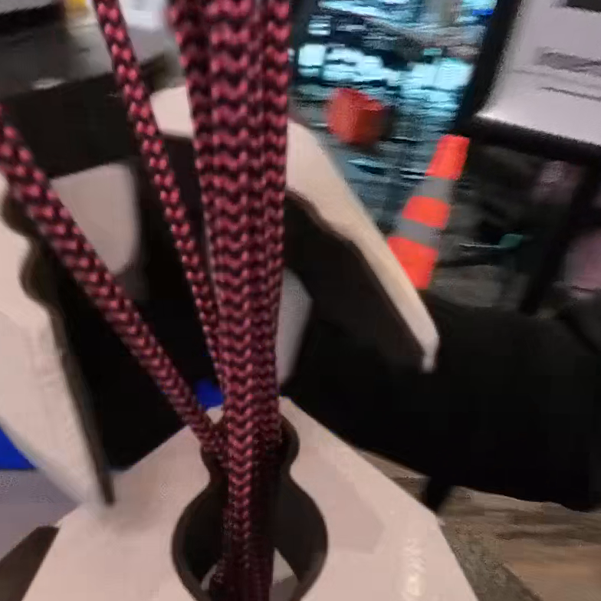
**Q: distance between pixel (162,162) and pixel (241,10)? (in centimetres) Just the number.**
4.1

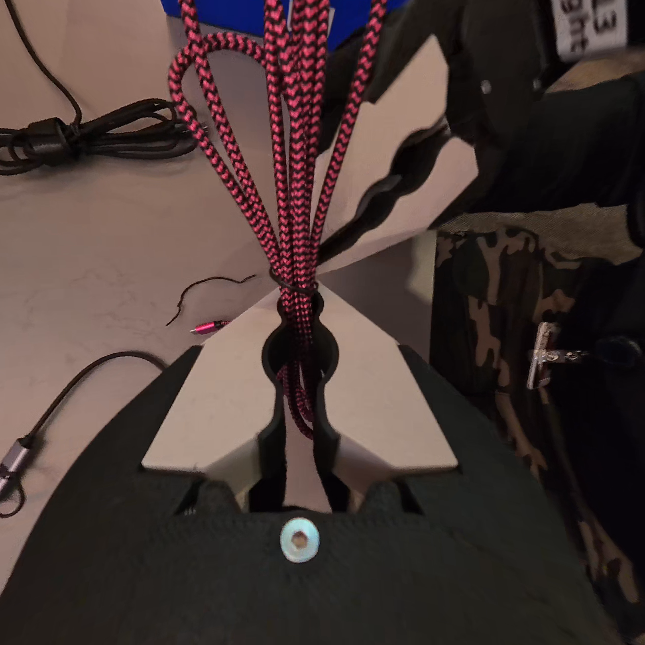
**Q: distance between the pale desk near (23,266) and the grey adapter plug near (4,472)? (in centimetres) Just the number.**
15.9

